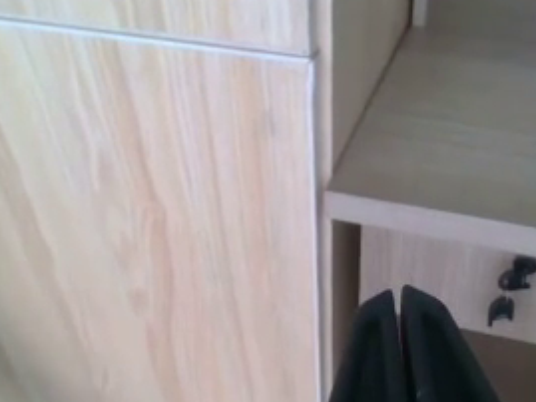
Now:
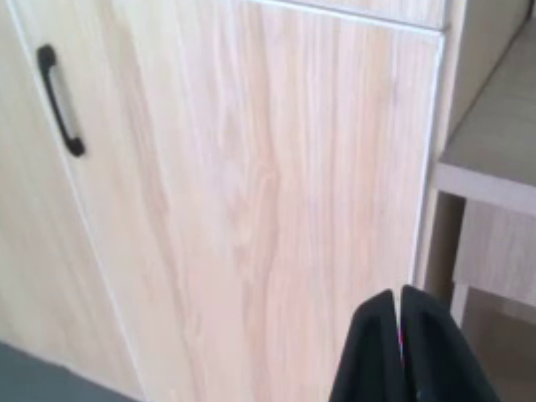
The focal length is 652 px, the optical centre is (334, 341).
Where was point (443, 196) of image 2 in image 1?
[337, 224]
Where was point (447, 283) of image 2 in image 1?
[356, 306]
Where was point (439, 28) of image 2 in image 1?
[306, 55]
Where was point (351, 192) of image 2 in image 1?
[242, 227]
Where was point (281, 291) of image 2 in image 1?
[186, 332]
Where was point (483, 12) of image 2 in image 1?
[354, 33]
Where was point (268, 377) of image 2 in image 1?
out of view
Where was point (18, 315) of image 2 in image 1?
out of view
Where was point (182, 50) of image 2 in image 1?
[39, 94]
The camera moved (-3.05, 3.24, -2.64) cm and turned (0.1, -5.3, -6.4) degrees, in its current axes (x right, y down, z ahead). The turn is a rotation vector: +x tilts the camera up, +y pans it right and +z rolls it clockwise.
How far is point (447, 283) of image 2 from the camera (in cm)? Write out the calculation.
Same point in image 1: (356, 306)
Lens distortion: small
With the camera's turn undone = (356, 306) rotated by (-0.1, 5.3, 6.4) degrees = (420, 313)
Shift in y = 313 - 283 = 30 px
Pixels from centre = 313 - 341 = -28 px
Depth = (focal length * move down - pixels from centre * move ahead) / shift = (652 * 3.24 - (-28) * (-2.64)) / 30 = (2112.48 - 73.92) / 30 = 2038.56 / 30 = 68.0 cm
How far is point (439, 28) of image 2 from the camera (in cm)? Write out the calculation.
Same point in image 1: (306, 55)
Lens distortion: small
With the camera's turn undone = (306, 55) rotated by (-0.1, 5.3, 6.4) degrees = (398, 58)
Shift in x = 398 - 439 = -41 px
Pixels from centre = 398 - 334 = 64 px
Depth = (focal length * move right - pixels from centre * move ahead) / shift = (652 * (-3.05) - 64 * (-2.64)) / (-41) = (-1988.6 - (-168.96)) / (-41) = -1819.64 / (-41) = 44.4 cm
